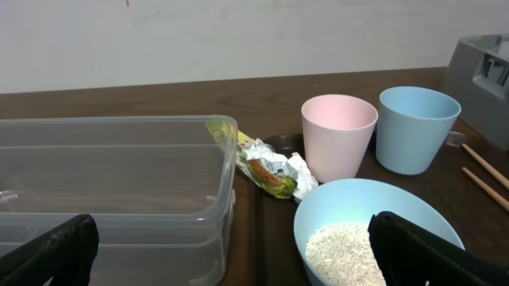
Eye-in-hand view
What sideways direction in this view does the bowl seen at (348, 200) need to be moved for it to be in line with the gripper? left
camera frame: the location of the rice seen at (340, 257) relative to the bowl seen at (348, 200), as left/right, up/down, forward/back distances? left by 1.7 cm; down by 4.1 cm; back by 2.7 cm
